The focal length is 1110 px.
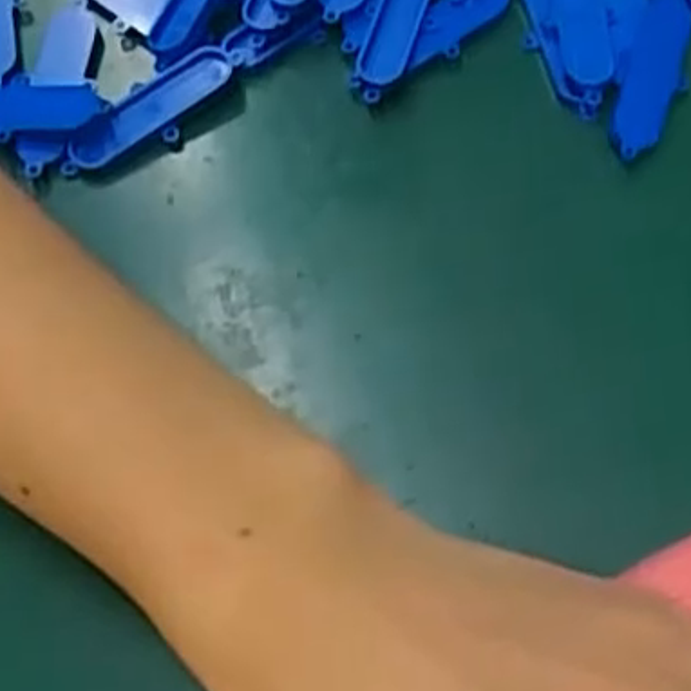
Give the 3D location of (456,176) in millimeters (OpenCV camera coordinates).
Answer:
(32, -48, 311)

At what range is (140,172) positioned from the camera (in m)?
0.322

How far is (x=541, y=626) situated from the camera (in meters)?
0.208

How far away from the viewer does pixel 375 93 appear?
1.038 feet

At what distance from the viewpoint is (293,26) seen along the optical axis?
324 millimetres

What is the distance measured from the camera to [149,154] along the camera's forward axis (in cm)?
32.2

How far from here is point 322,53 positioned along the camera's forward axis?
1.072 feet

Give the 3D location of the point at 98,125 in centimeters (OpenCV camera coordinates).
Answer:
(-6.9, -6.2, 31.6)

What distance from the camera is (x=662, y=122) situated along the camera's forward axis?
1.004 ft

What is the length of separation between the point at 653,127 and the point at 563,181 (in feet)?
0.097

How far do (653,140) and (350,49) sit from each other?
0.093m

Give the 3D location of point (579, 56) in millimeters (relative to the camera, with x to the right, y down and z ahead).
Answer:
(68, -84, 316)

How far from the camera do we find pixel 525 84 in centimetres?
31.9

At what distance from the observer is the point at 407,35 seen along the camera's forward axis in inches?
12.68

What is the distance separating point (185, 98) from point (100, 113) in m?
0.024

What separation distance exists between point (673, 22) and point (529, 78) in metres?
0.045
